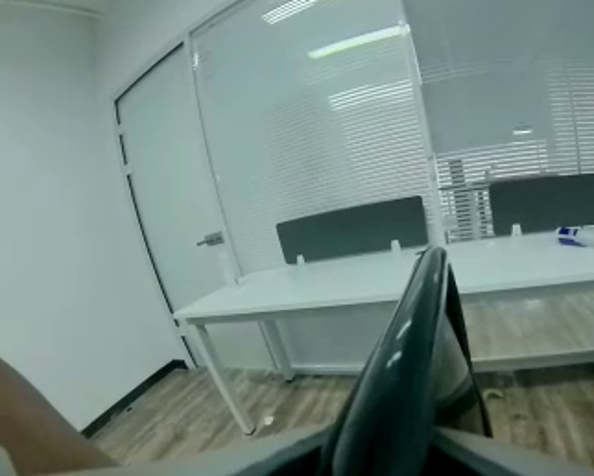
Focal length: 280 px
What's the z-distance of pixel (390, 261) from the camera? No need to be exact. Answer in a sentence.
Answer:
Pixel (390, 261) sits about 1.1 meters away.
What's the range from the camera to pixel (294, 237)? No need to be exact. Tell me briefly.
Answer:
Looks like 1.5 meters.
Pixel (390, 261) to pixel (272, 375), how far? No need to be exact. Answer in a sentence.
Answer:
It comes to 1.3 meters.
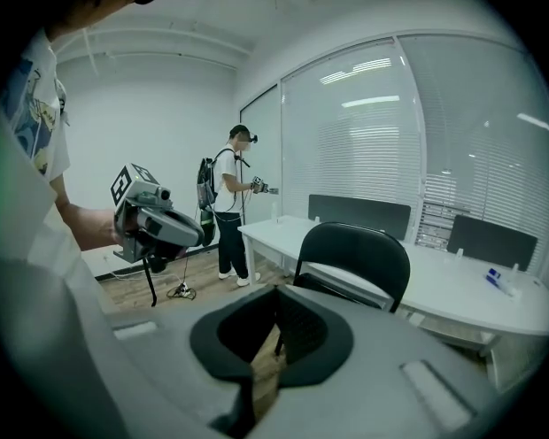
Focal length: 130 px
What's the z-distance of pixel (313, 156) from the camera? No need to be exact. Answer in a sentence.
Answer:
Pixel (313, 156) sits about 1.1 meters away.
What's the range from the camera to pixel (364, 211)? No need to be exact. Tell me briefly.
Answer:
Looks like 0.9 meters.
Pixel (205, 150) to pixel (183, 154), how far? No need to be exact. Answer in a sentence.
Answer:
It comes to 0.3 meters.
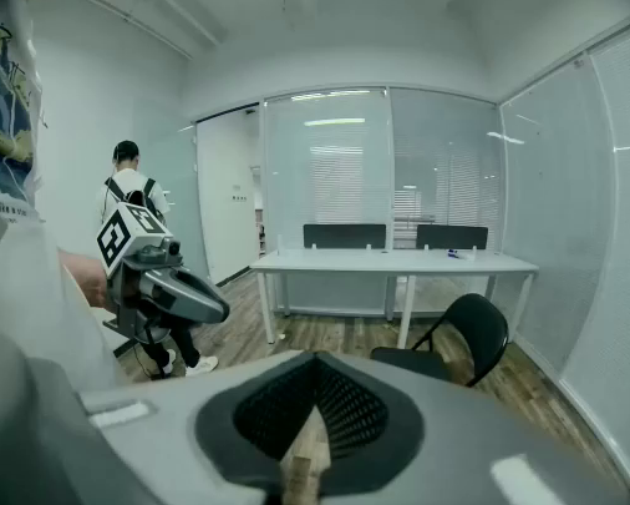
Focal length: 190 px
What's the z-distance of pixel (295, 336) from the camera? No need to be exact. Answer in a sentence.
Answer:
Pixel (295, 336) sits about 1.7 meters away.
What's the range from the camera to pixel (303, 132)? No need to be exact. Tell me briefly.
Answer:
Looks like 1.7 meters.
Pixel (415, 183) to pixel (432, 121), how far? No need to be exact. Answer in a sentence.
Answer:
It comes to 0.7 meters.
